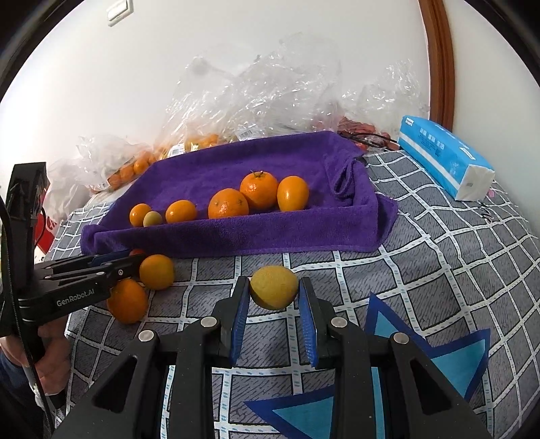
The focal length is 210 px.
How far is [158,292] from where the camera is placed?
0.162 metres

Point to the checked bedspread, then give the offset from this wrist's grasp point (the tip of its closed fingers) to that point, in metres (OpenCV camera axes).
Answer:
[439,270], offset (0.125, -0.005, -0.010)

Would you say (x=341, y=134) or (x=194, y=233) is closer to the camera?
(x=194, y=233)

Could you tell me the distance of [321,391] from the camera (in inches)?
3.53

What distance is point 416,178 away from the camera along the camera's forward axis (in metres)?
0.215

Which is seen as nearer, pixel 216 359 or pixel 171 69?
pixel 216 359

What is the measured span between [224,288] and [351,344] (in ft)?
0.387

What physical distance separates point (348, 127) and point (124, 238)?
0.385 meters

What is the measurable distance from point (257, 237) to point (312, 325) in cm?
10.2

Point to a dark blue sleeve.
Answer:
(10, 371)

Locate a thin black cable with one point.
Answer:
[8, 270]

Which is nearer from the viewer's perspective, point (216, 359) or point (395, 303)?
point (216, 359)

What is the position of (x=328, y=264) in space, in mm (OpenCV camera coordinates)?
(43, 27, 159)

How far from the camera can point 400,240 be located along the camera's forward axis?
157 mm

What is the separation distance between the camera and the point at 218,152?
323 mm

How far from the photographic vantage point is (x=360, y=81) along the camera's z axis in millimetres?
359

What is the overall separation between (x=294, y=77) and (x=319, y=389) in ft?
1.194

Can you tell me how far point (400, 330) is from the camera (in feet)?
0.350

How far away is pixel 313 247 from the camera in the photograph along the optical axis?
0.552 feet

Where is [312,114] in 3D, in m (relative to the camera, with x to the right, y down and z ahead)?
(0.064, -0.192, 0.304)

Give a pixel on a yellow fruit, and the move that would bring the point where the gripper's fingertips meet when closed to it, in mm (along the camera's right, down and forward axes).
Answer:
(274, 287), offset (-1, -6, -22)
